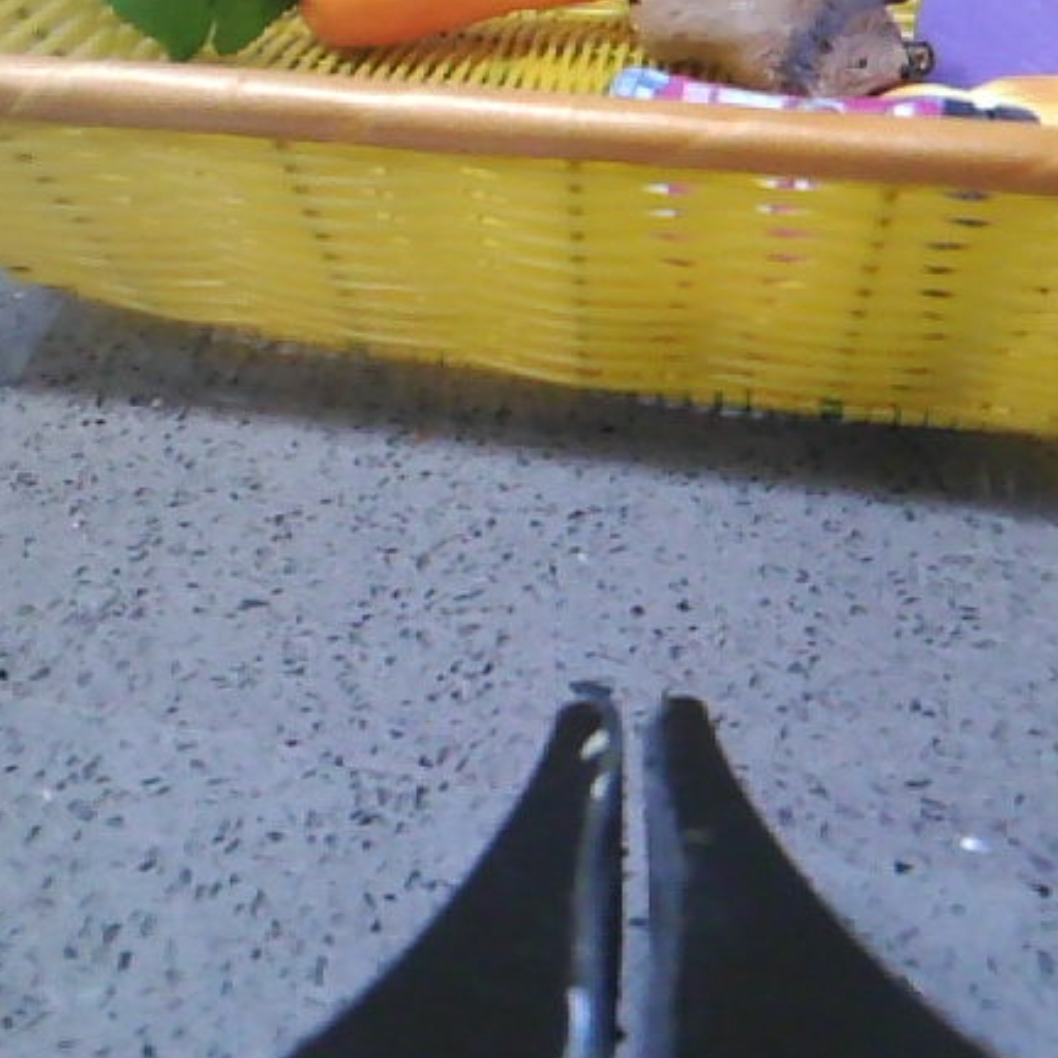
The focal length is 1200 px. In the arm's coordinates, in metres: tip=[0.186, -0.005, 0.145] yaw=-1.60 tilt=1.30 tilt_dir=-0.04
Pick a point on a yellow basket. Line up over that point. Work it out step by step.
Yellow basket: pixel (449, 202)
Where the gripper would land: (619, 1022)
Error right in the image ≈ -0.024 m
Error up in the image ≈ 0.093 m
Image right, in the arm's axes = (cos(yaw), sin(yaw)) = (cos(-1.60), sin(-1.60)) = (-0.029, -1.000)
Image up, in the arm's axes = (-sin(yaw), cos(yaw)) = (1.000, -0.029)
Move = error right × image right + error up × image up = -0.024 × (-0.029, -1.000) + 0.093 × (1.000, -0.029) = (0.094, 0.021) m
Goal = tip + move = (0.186, -0.005) + (0.094, 0.021) = (0.280, 0.016) m
Length of the move = √(0.094² + 0.021²) = 0.096 m
Lined up before moving (within 0.02 m)? 0.096 ≥ 0.02, so no
